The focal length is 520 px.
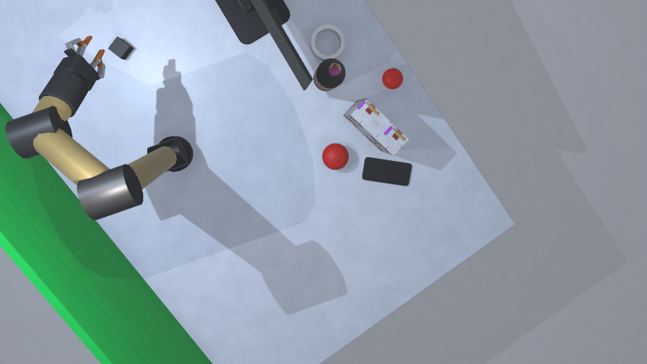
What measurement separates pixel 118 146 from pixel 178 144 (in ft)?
0.761

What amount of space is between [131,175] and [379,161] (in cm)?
82.3

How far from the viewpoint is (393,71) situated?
1513 mm

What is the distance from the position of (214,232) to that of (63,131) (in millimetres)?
657

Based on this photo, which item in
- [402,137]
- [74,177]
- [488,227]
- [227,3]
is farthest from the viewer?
[488,227]

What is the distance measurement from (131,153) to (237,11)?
0.521 meters

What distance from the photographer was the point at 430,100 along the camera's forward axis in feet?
5.194

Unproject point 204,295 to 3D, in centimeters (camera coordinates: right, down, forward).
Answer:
(-36.8, 35.0, 160.9)

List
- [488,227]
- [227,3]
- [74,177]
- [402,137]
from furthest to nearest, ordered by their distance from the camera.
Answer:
[488,227], [227,3], [402,137], [74,177]

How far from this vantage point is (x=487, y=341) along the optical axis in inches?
101.37

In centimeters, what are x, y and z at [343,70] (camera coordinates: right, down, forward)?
(5.2, -29.1, 135.3)

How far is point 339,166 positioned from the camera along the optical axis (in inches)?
60.01

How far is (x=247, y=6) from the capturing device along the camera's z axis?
145.8 centimetres

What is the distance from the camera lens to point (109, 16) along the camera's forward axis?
1.489 meters

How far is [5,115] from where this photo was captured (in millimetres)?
1477

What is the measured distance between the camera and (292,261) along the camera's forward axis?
5.300 ft

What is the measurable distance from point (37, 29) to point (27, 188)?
481 millimetres

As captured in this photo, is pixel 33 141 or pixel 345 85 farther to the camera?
pixel 345 85

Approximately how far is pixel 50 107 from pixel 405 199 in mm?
1015

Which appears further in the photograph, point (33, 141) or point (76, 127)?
point (76, 127)

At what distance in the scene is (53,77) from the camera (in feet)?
3.456

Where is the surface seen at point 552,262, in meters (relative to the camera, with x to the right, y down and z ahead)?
(1.122, 0.395, 2.547)

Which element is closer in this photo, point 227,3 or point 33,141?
point 33,141
